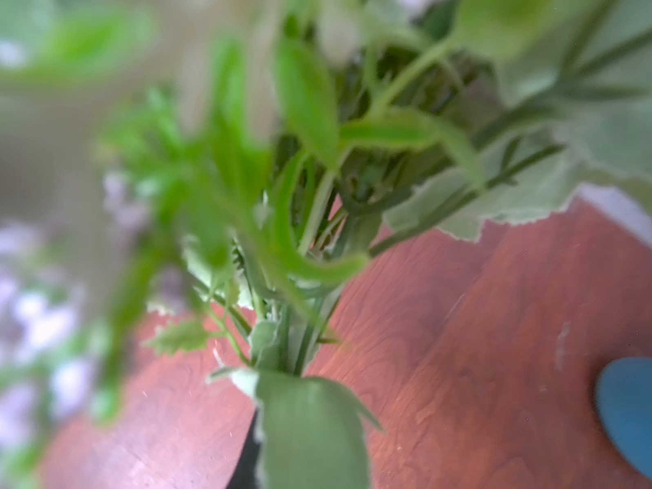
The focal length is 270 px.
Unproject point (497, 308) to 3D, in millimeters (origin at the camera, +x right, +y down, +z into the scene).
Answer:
(180, 64, 330)

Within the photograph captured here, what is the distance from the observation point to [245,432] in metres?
0.24

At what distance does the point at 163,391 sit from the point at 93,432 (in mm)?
64

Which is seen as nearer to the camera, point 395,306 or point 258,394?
point 258,394

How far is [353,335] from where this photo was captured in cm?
29.0

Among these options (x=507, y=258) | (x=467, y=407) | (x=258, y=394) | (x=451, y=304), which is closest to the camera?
(x=258, y=394)

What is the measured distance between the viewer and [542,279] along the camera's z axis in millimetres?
352

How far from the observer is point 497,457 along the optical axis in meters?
0.28

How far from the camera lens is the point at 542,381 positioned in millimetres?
312

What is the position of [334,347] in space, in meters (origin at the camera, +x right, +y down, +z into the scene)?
(0.006, 0.097, 0.282)

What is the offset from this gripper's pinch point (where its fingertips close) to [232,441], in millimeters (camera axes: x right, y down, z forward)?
(-68, 116, 144)

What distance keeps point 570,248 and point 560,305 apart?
0.237 feet

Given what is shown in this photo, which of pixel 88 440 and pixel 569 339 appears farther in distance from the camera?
pixel 569 339

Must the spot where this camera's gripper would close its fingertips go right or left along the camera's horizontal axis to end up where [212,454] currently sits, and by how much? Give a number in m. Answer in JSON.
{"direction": "left", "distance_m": 0.084}

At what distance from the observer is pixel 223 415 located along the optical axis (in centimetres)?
24.3

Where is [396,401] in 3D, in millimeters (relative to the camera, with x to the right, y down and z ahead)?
(64, 139, 278)

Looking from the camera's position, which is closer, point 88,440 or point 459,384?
point 88,440

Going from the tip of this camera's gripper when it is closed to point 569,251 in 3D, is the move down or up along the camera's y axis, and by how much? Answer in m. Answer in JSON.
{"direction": "up", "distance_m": 0.041}

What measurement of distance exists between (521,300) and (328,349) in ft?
0.72

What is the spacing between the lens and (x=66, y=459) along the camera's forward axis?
0.679 feet

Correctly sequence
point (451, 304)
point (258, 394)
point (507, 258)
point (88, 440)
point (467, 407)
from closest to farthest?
point (258, 394) → point (88, 440) → point (467, 407) → point (451, 304) → point (507, 258)

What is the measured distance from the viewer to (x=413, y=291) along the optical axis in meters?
0.32

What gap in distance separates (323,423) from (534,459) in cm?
32.4

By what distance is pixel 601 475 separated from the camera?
0.961ft

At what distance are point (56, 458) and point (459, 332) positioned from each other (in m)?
0.39

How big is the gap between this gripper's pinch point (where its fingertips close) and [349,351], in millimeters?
200
